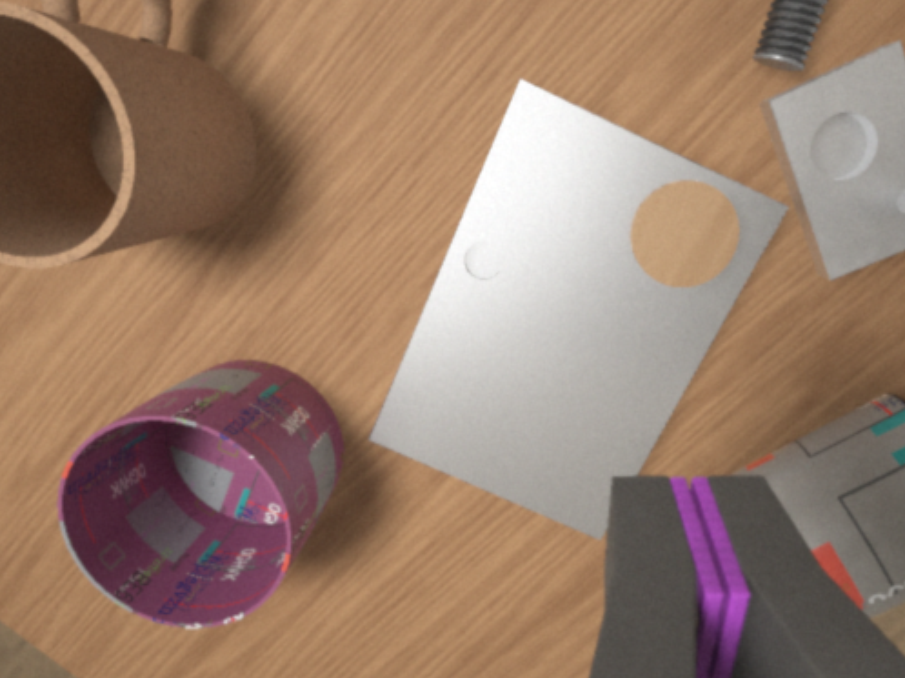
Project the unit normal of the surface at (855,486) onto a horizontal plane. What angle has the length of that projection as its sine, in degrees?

~49°

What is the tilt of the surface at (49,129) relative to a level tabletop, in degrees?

~89°

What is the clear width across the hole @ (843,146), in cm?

~2.5 cm

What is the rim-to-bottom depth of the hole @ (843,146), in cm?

~0.9 cm

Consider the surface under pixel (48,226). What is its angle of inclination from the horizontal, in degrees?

~89°

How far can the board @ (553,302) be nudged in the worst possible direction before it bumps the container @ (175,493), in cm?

~1.5 cm

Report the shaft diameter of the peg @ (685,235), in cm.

~4.3 cm

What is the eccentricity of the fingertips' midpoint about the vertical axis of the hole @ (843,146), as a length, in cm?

~10.9 cm

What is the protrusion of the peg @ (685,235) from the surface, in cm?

~0.6 cm

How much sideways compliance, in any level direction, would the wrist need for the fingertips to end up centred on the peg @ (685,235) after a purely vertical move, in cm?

~4.1 cm

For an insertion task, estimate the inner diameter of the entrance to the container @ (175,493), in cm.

~8.7 cm

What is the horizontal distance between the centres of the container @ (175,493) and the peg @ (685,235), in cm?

~22.1 cm

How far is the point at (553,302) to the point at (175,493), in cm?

~20.3 cm

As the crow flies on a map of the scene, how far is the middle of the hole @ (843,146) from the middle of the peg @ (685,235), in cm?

~6.8 cm

